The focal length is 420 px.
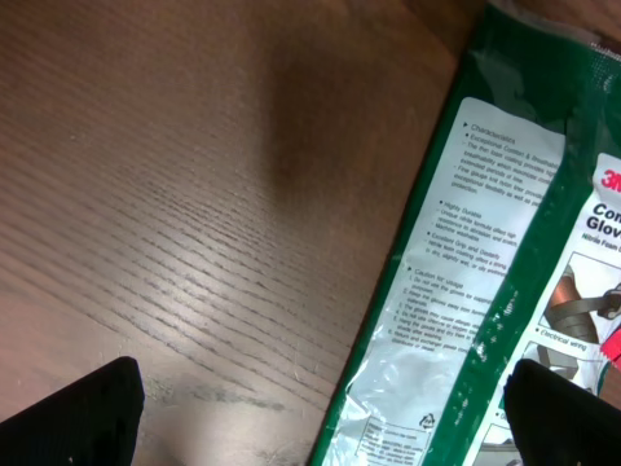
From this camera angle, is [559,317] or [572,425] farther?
[559,317]

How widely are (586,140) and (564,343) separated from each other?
0.097 metres

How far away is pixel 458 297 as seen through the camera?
0.196 meters

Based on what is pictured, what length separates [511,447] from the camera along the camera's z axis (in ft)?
0.689

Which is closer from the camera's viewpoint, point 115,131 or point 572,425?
point 572,425

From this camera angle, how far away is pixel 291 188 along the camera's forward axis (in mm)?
195

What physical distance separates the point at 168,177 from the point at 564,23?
0.191 metres

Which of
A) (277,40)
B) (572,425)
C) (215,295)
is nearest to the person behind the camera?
(572,425)

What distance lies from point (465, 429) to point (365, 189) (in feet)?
0.429

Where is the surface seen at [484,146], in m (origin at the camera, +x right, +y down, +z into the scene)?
(0.077, -0.038, 0.183)

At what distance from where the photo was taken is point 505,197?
18.6 centimetres

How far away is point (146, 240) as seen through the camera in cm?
19.8

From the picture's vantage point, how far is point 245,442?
0.728ft

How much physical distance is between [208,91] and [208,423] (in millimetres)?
165

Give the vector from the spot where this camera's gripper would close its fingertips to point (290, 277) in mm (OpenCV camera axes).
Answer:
(-11, -12, 109)

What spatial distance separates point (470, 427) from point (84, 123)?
0.233 m

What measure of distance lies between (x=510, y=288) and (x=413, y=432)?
0.286 feet

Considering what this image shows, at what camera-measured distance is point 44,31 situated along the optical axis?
178 mm

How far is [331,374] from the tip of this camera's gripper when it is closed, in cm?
12.7

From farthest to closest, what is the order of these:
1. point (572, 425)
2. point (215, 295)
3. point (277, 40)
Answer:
point (215, 295) > point (277, 40) > point (572, 425)

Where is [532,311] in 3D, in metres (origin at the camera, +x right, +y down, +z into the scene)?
(0.106, 0.037, 0.197)

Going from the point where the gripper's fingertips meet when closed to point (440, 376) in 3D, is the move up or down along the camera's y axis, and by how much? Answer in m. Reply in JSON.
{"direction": "down", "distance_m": 0.036}

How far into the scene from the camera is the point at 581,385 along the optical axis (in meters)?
0.205

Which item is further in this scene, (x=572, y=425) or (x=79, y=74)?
(x=79, y=74)

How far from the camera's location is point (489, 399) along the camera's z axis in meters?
0.206

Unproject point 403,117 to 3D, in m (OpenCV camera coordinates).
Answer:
(0.042, -0.052, 0.189)

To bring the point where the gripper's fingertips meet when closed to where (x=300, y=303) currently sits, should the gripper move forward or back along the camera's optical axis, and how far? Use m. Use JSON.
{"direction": "forward", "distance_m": 0.111}
